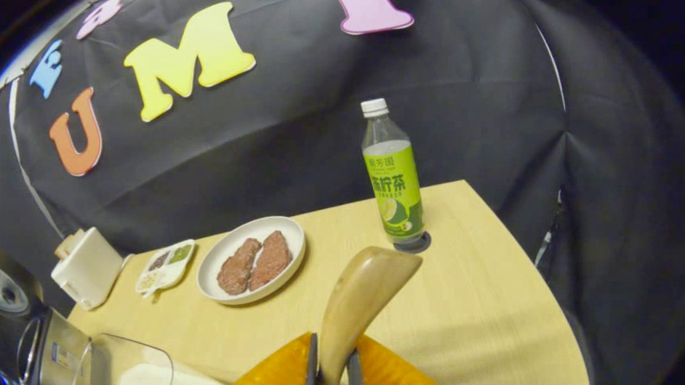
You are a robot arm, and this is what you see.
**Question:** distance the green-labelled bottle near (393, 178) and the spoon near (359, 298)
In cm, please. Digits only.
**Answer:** 21.1

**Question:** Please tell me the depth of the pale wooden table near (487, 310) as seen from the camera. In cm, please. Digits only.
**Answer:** 20.2

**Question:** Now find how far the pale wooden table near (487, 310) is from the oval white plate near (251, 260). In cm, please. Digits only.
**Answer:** 35.6

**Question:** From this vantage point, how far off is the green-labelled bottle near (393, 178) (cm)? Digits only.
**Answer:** 28.9

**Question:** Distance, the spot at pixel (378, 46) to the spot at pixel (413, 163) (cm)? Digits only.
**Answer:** 37.5

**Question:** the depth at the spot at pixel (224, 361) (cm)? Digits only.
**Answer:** 21.9

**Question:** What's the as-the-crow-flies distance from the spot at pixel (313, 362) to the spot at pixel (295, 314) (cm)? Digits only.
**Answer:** 20.0

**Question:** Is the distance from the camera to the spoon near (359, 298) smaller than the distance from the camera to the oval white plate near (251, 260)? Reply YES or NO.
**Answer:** YES

